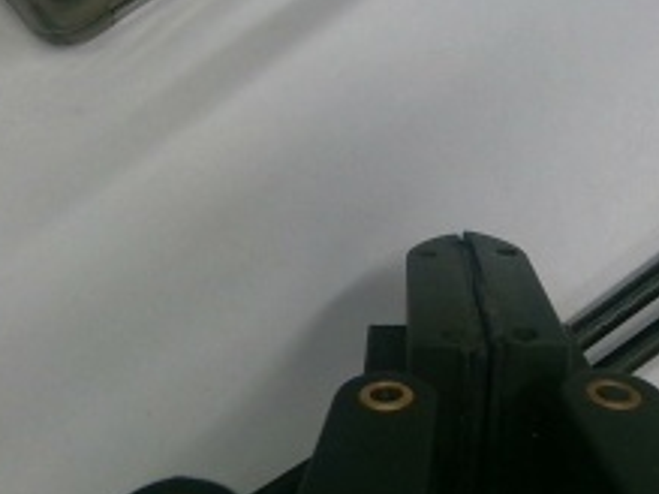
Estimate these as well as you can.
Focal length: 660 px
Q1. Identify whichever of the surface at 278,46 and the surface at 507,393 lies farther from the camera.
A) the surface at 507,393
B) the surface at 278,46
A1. B

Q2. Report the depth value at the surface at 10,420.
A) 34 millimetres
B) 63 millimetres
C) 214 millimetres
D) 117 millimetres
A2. D

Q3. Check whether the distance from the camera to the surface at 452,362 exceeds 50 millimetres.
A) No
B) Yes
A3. B

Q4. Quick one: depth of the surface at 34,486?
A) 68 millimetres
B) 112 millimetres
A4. B

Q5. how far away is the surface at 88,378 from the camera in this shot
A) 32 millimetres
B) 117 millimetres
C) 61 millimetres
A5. B

